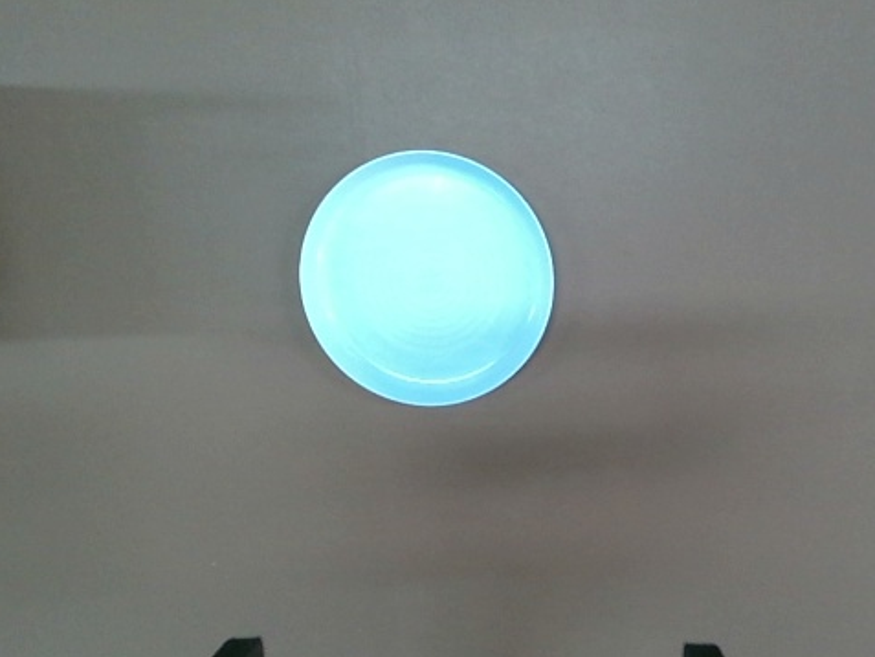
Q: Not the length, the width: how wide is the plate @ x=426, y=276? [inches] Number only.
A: 7.4
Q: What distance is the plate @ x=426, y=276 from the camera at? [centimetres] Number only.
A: 53.3
